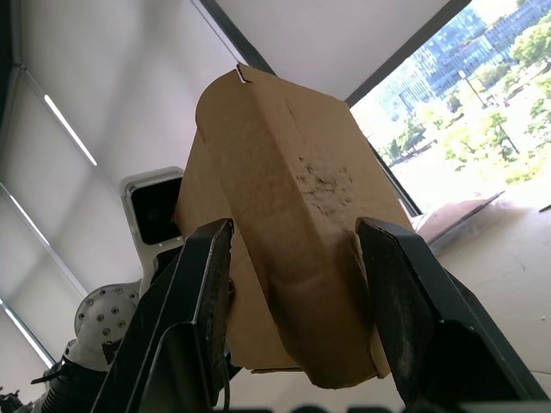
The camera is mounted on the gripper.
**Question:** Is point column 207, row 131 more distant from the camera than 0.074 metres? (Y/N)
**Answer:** Y.

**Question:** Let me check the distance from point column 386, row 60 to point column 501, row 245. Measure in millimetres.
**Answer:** Estimated: 459 millimetres.

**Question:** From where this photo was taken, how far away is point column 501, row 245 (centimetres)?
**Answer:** Close to 40.0 centimetres.

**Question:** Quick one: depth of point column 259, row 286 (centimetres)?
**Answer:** About 10.7 centimetres.

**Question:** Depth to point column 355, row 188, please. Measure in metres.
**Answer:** Roughly 0.118 metres from the viewpoint.

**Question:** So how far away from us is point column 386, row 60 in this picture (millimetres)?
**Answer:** I'd say 696 millimetres.

